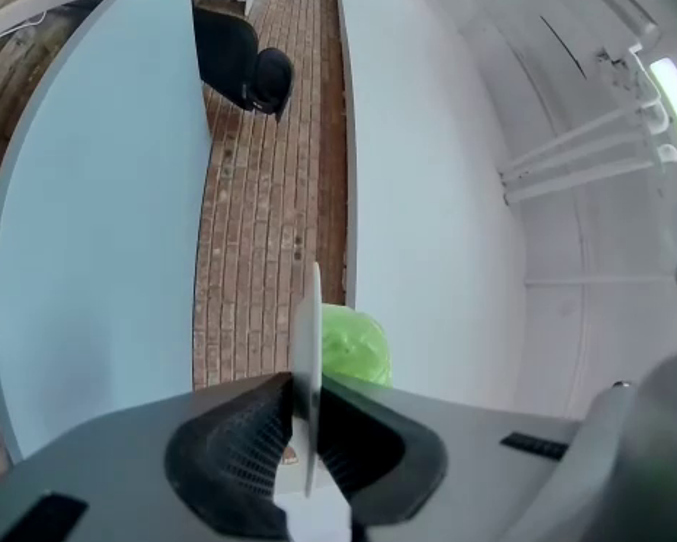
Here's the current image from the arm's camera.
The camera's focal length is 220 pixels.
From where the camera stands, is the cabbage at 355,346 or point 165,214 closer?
cabbage at 355,346
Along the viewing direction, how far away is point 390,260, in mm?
987
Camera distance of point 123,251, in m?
0.254
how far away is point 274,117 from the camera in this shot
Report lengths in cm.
91.8
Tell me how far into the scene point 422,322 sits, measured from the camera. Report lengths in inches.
41.7
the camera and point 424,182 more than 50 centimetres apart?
yes
